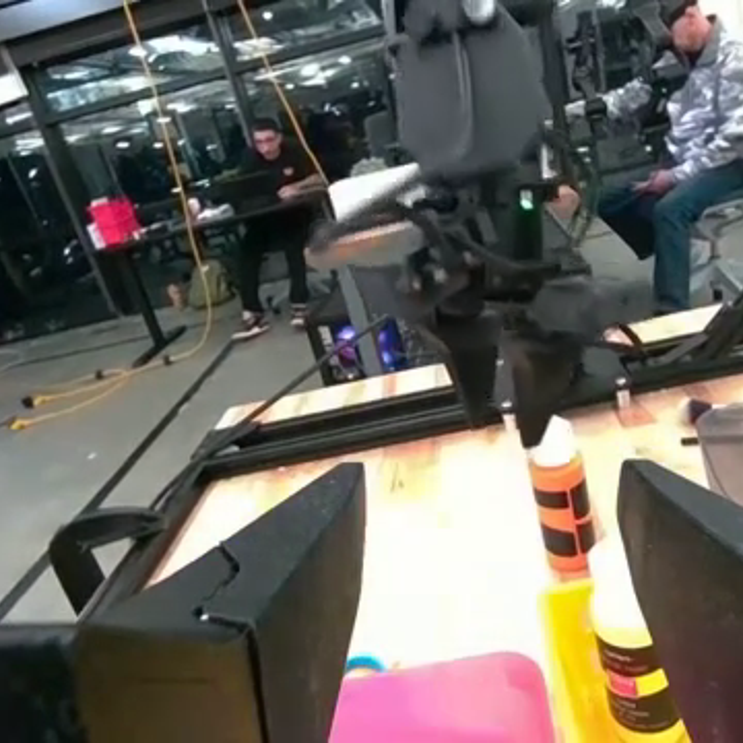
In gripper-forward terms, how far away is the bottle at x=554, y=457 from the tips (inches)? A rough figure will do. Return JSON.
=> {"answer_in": 11}
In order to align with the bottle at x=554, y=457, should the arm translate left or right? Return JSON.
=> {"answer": "right"}
